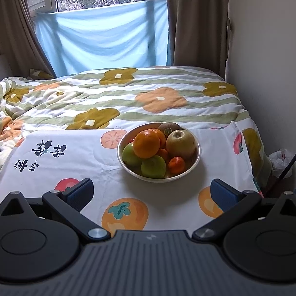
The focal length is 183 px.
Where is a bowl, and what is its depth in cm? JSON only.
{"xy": [194, 164], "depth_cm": 38.4}
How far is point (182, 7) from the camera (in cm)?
115.3
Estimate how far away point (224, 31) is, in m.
1.22
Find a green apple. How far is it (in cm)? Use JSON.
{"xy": [153, 166], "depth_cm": 36.8}
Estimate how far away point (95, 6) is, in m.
1.28
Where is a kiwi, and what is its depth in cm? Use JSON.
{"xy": [168, 128], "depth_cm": 46.6}
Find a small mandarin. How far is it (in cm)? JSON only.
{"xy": [176, 164], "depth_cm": 38.4}
